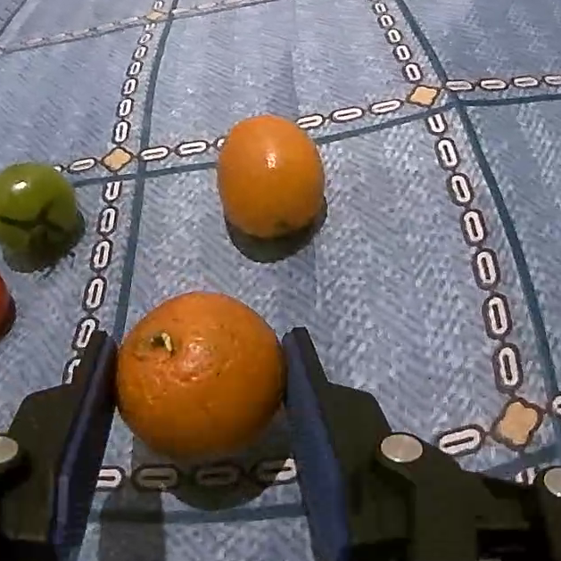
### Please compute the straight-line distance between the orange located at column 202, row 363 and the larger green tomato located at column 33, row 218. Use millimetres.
99

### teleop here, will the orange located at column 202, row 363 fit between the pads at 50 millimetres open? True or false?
true

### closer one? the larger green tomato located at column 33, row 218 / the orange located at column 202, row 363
orange

